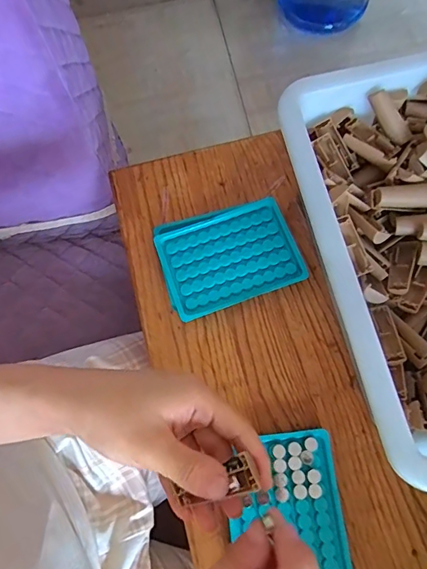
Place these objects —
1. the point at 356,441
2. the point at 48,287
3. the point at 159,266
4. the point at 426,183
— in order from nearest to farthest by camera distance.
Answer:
the point at 426,183 < the point at 356,441 < the point at 159,266 < the point at 48,287

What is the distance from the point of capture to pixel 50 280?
0.539m

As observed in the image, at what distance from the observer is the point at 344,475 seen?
39.2cm

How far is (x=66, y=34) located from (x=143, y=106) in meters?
0.717

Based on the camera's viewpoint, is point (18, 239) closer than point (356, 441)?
No

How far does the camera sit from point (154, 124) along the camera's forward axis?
1124 millimetres

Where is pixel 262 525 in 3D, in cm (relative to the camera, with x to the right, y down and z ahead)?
(2.6, 12.8, 23.5)

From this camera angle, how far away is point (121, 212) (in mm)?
472

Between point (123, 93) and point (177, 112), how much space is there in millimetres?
143

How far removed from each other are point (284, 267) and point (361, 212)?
3.77 inches

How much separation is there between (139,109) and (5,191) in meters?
0.734

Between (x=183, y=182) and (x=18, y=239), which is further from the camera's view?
(x=18, y=239)

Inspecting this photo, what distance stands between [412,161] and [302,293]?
0.154 m

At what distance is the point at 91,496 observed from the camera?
0.411 meters

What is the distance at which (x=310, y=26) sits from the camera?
3.604ft

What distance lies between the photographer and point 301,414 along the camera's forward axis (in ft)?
1.341

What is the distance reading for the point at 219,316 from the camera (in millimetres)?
438

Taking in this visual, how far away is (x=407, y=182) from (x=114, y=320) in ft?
1.158

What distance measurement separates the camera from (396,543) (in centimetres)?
37.7

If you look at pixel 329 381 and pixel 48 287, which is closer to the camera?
pixel 329 381

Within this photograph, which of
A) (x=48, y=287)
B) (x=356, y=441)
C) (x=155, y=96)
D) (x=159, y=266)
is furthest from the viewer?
(x=155, y=96)

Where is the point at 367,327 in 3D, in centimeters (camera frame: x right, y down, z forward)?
(10.9, 3.1, 31.3)

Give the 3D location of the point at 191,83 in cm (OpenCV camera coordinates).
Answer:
(-5.6, -51.9, 114.4)
